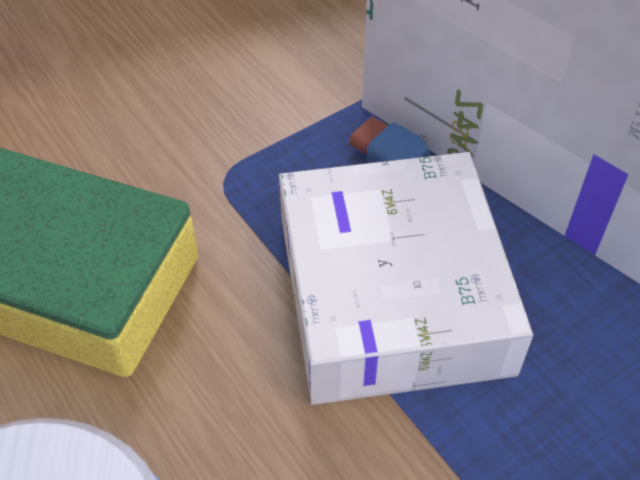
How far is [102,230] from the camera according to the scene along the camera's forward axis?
29.1 centimetres

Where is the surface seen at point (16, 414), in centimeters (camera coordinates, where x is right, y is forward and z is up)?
(-9.9, 28.4, -5.7)

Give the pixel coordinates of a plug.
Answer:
[387, 142]

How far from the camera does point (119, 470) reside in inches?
6.53

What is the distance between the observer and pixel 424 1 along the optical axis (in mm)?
304

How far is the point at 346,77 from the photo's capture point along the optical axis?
381 millimetres

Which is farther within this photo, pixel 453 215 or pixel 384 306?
pixel 453 215

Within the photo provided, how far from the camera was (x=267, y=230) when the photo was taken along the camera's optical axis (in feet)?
1.080

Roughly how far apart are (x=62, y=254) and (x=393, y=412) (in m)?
0.119

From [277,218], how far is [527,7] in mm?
119

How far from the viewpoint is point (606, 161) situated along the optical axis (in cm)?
28.9

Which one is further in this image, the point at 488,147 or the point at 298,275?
the point at 488,147

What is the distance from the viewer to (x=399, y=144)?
0.339 metres

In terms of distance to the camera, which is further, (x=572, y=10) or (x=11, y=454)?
(x=572, y=10)

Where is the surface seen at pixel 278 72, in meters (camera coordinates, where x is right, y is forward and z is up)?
(-0.018, 0.383, 0.073)

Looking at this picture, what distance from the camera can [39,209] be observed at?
0.297 m

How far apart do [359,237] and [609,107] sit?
3.52 inches

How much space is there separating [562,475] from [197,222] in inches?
6.22
